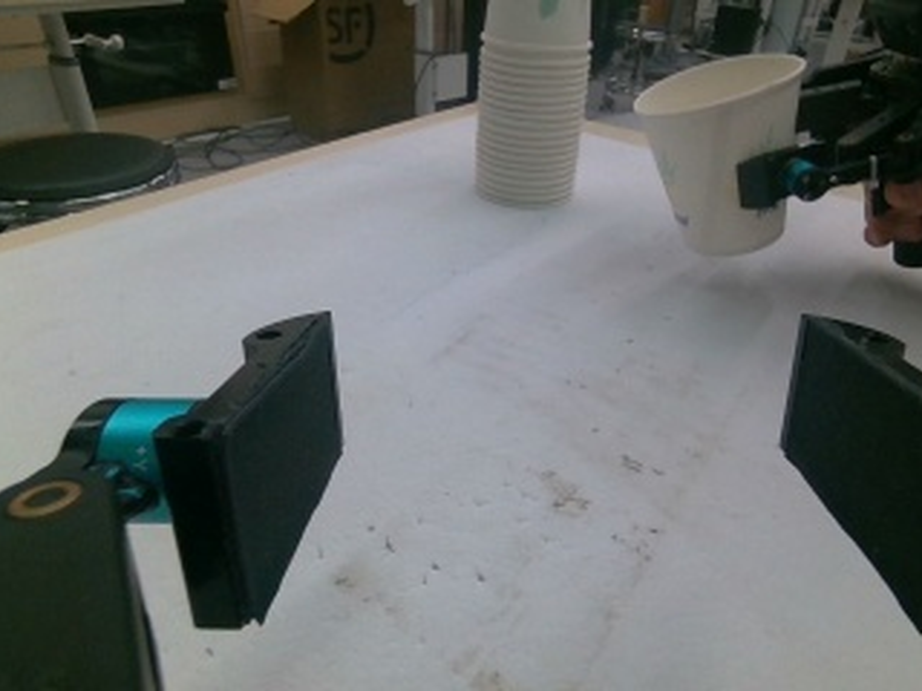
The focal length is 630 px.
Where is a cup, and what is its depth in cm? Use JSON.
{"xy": [715, 113], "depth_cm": 27.9}
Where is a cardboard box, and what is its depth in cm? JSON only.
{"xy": [347, 35], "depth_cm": 233.1}
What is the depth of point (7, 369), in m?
0.25
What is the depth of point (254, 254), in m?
0.35
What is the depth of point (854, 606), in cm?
18.7
